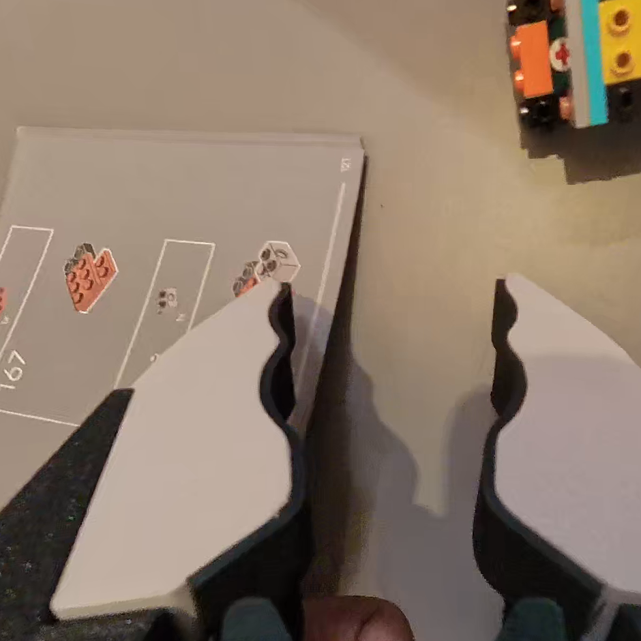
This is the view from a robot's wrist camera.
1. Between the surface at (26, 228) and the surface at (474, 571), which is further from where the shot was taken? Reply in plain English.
Of the pair the surface at (474, 571) and the surface at (26, 228), the one farther out is the surface at (26, 228).
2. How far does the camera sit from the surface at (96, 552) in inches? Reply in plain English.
From the viewpoint of this photo, the surface at (96, 552) is 2.8 in away.
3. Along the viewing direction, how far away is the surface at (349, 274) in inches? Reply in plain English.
Along the camera's viewing axis, the surface at (349, 274) is 6.7 in out.
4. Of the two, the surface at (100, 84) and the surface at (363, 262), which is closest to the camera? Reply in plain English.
Depth-wise, of the surface at (100, 84) and the surface at (363, 262), the nearer is the surface at (363, 262).
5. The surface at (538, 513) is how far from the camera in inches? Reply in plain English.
The distance from the camera to the surface at (538, 513) is 2.6 in.
